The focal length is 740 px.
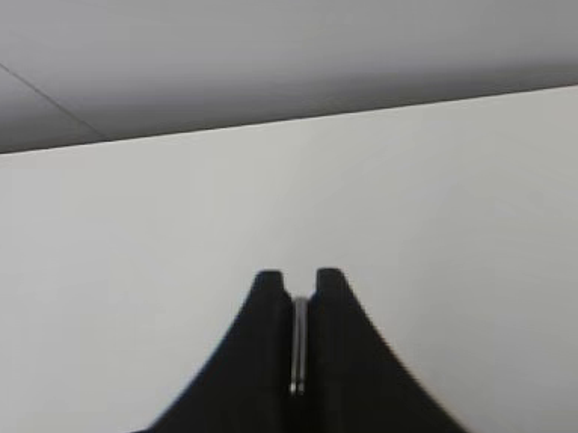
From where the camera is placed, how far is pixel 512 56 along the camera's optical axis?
0.36 meters

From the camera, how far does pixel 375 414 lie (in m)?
0.08

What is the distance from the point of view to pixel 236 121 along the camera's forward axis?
470mm

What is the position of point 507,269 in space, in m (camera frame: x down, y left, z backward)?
(0.022, -0.090, -0.306)

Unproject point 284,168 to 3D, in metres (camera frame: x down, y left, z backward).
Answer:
(-0.025, 0.002, -0.382)

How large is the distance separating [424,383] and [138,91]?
0.26 meters

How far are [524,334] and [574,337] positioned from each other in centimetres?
1.8

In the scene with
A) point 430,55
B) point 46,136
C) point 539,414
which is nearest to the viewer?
point 539,414

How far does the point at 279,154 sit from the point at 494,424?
0.17 m

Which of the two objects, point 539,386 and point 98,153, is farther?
point 98,153

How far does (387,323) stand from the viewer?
32.1 cm

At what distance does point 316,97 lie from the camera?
1.396ft

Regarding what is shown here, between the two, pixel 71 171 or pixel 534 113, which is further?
pixel 71 171

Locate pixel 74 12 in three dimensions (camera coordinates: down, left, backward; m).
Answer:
(-0.110, 0.116, -0.397)

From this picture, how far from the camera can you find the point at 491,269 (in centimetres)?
31.0

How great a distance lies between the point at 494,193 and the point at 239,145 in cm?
14.5

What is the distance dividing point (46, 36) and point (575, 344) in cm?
32.3

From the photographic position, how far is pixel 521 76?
36.9cm

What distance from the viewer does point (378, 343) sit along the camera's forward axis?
94mm

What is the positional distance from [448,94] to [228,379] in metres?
0.33

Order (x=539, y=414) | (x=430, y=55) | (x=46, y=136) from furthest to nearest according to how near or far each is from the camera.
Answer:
(x=46, y=136)
(x=430, y=55)
(x=539, y=414)

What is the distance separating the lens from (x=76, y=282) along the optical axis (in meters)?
0.41

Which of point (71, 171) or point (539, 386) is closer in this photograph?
point (539, 386)
